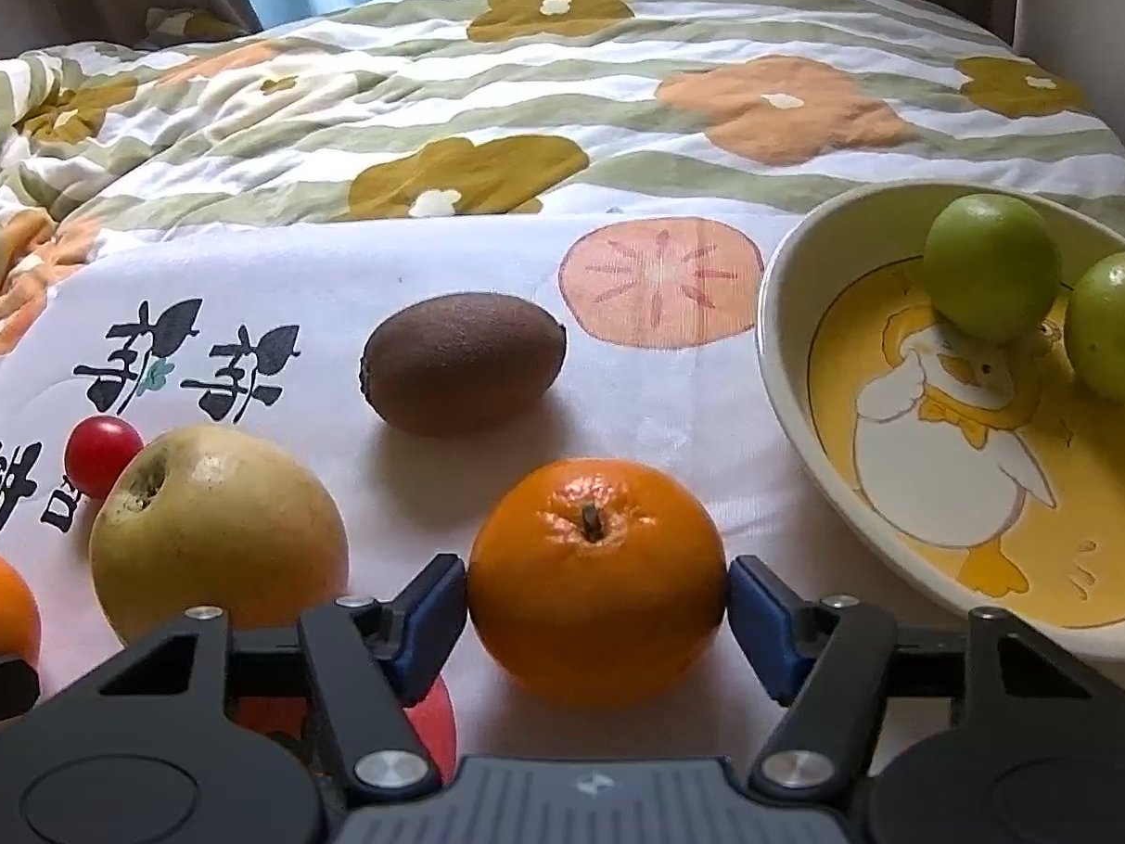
To slide the orange @ (600, 565) away from the green apple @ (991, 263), which way should I push it, right or left, from the camera's view? Answer: left
If a robot asked for the item further left, in the camera's view, chose wrongly, which did it take, the green apple or the orange @ (600, 565)? Answer: the green apple
If the robot must leave behind whichever item appears nearer the top of the photo, which of the green apple or the orange @ (600, 565) does it take? Answer: the orange
